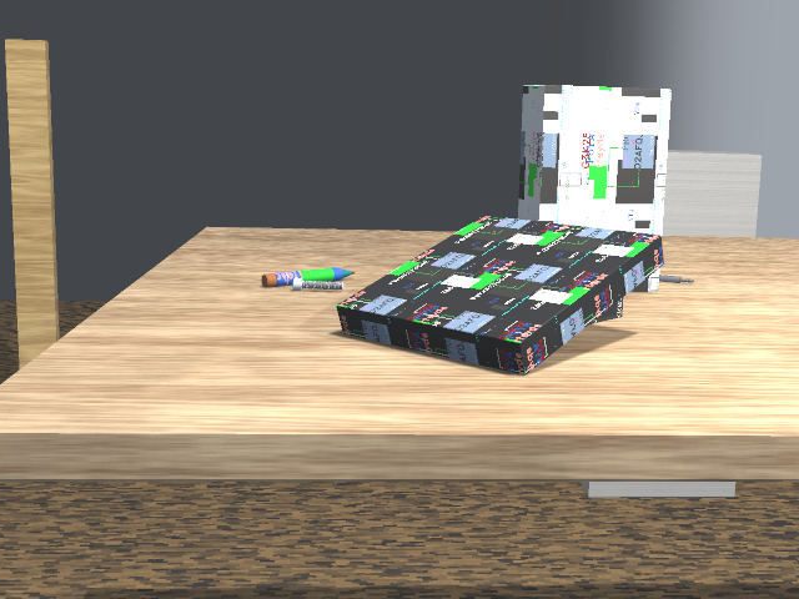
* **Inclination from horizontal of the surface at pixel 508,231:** 18°
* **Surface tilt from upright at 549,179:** 0°
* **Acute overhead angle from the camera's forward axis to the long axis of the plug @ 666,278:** 64°
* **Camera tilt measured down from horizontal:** 10°
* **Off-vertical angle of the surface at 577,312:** 0°
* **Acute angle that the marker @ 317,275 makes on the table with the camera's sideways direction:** 38°
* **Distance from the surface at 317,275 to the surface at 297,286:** 5 cm
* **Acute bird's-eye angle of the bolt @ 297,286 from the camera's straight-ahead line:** 83°
